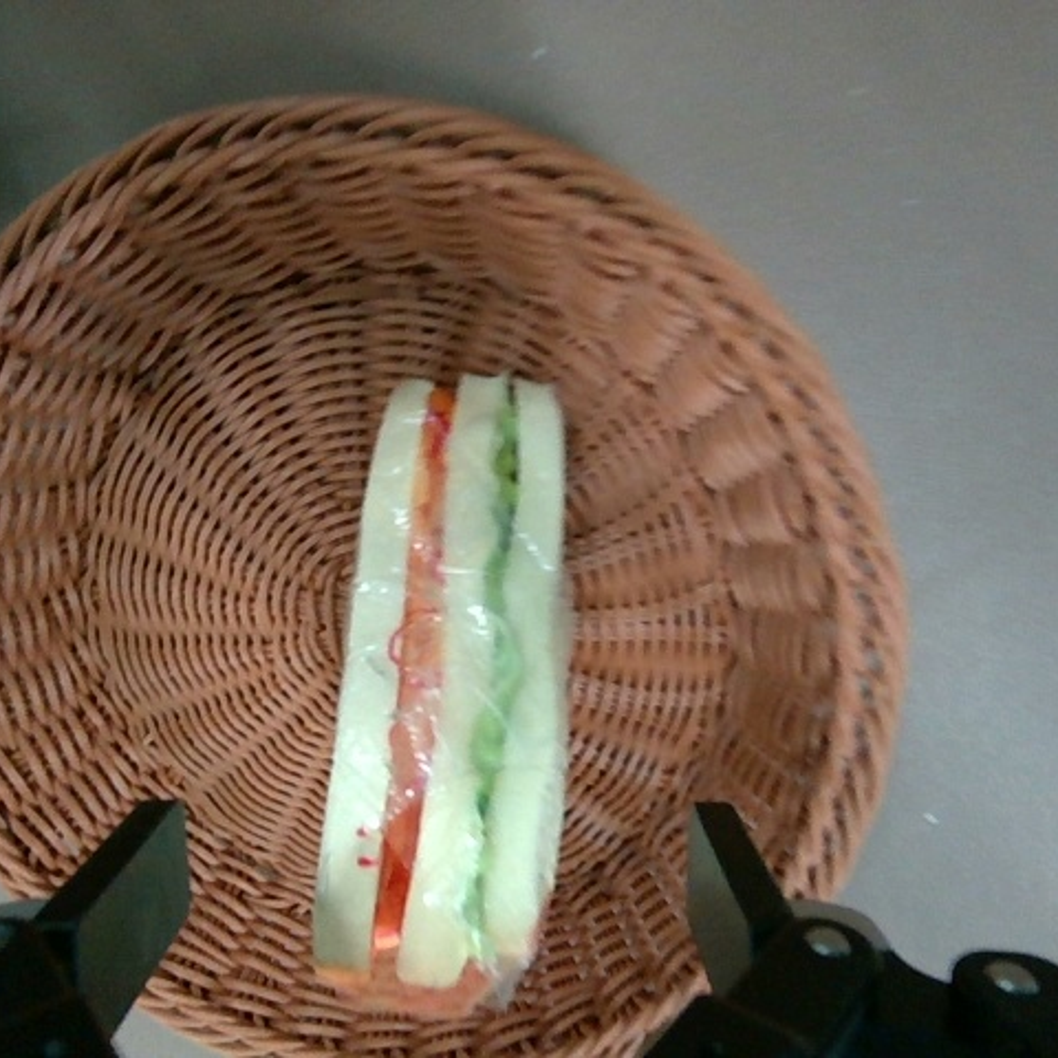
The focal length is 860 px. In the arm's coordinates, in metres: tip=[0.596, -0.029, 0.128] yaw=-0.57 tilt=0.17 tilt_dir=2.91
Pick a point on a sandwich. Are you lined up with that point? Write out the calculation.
Sandwich: at (448, 706)
Spot straight below the gripper: (477, 738)
Offset right in the image ≈ -0.007 m
Offset up in the image ≈ 0.007 m
Image right, in the arm's axes = (cos(yaw), sin(yaw)) = (cos(-0.57), sin(-0.57)) = (0.842, -0.540)
Image up, in the arm's axes = (-sin(yaw), cos(yaw)) = (0.540, 0.842)
Move = offset right · image right + offset up · image up = -0.007 · (0.842, -0.540) + 0.007 · (0.540, 0.842) = (-0.002, 0.010) m
Target = tip + move = (0.596, -0.029) + (-0.002, 0.010) = (0.594, -0.019) m
Length of the move = √((-0.002)² + 0.010²) = 0.010 m
Lined up (within 0.02 m)? 0.010 < 0.02, so yes
